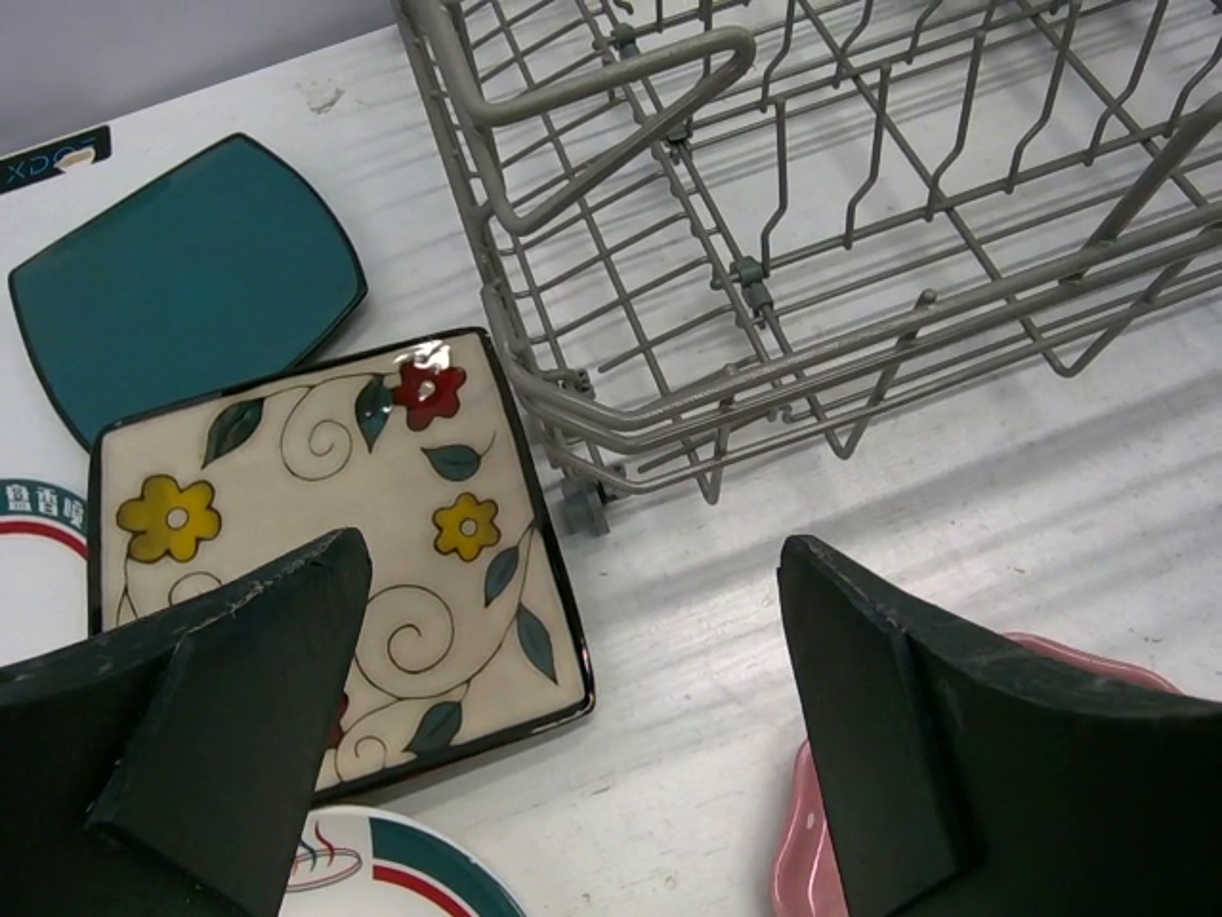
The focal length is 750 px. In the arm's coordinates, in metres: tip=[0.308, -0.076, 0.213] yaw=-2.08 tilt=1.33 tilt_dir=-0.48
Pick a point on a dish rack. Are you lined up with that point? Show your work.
Dish rack: at (884, 266)
Where the gripper would land, going straight down: (630, 698)
Error right in the image ≈ 0.140 m
Error up in the image ≈ 0.221 m
Image right, in the arm's axes = (cos(yaw), sin(yaw)) = (cos(-2.08), sin(-2.08)) = (-0.487, -0.873)
Image up, in the arm's axes = (-sin(yaw), cos(yaw)) = (0.873, -0.487)
Move = error right × image right + error up × image up = 0.140 × (-0.487, -0.873) + 0.221 × (0.873, -0.487) = (0.125, -0.230) m
New position = tip + move = (0.308, -0.076) + (0.125, -0.230) = (0.433, -0.306) m
Length of the move = √(0.125² + (-0.230)²) = 0.262 m
Lined up (within 0.02 m)? 0.262 ≥ 0.02, so no
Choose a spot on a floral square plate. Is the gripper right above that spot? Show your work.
Floral square plate: at (396, 440)
Where the gripper would land, going straight down: (630, 698)
Error right in the image ≈ -0.117 m
Error up in the image ≈ 0.125 m
Image right, in the arm's axes = (cos(yaw), sin(yaw)) = (cos(-2.08), sin(-2.08)) = (-0.487, -0.873)
Image up, in the arm's axes = (-sin(yaw), cos(yaw)) = (0.873, -0.487)
Move = error right × image right + error up × image up = -0.117 × (-0.487, -0.873) + 0.125 × (0.873, -0.487) = (0.166, 0.041) m
New position = tip + move = (0.308, -0.076) + (0.166, 0.041) = (0.474, -0.035) m
Length of the move = √(0.166² + 0.041²) = 0.171 m
Lined up (within 0.02 m)? 0.171 ≥ 0.02, so no
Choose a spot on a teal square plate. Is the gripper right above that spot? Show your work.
Teal square plate: at (214, 277)
Where the gripper would land, going straight down: (630, 698)
Error right in the image ≈ -0.237 m
Error up in the image ≈ 0.231 m
Image right, in the arm's axes = (cos(yaw), sin(yaw)) = (cos(-2.08), sin(-2.08)) = (-0.487, -0.873)
Image up, in the arm's axes = (-sin(yaw), cos(yaw)) = (0.873, -0.487)
Move = error right × image right + error up × image up = -0.237 × (-0.487, -0.873) + 0.231 × (0.873, -0.487) = (0.317, 0.094) m
New position = tip + move = (0.308, -0.076) + (0.317, 0.094) = (0.625, 0.018) m
Length of the move = √(0.317² + 0.094²) = 0.331 m
Lined up (within 0.02 m)? 0.331 ≥ 0.02, so no
